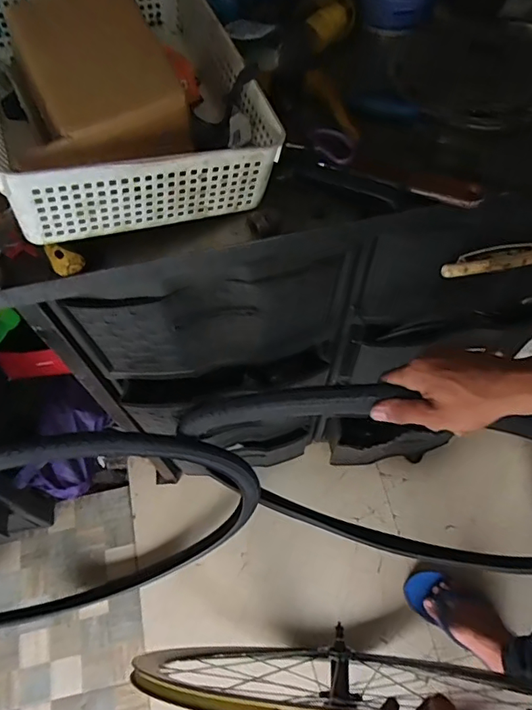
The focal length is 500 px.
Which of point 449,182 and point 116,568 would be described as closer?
point 449,182

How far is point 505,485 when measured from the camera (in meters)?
1.174

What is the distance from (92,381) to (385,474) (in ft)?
2.593

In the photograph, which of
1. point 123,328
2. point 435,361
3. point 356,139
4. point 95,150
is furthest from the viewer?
point 123,328

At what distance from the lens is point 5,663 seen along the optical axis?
105.5 cm

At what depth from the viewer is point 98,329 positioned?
1.871 ft

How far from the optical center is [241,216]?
49.1 cm

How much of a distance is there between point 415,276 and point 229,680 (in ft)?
2.199

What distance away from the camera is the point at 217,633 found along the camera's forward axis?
108.5 cm

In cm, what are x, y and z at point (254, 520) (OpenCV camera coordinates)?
(-2.8, 38.0, 115.7)

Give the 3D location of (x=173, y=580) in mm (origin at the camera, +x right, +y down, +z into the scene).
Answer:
(-205, 500, 1120)

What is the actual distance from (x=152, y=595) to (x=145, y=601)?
17mm

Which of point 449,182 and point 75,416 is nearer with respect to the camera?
point 449,182

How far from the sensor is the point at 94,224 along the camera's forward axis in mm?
433

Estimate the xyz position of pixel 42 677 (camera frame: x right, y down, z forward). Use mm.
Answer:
(-464, 666, 1044)

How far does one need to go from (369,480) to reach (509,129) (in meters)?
0.877

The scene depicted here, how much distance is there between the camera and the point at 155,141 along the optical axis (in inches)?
16.78

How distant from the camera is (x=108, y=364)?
0.658 m

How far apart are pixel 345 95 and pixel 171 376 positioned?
41.4cm

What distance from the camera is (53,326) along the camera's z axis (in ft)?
1.795

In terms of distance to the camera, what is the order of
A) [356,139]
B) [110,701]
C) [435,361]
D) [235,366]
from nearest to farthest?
[435,361] < [356,139] < [235,366] < [110,701]

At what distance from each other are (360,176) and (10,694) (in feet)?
3.933

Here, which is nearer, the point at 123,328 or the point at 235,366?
the point at 123,328
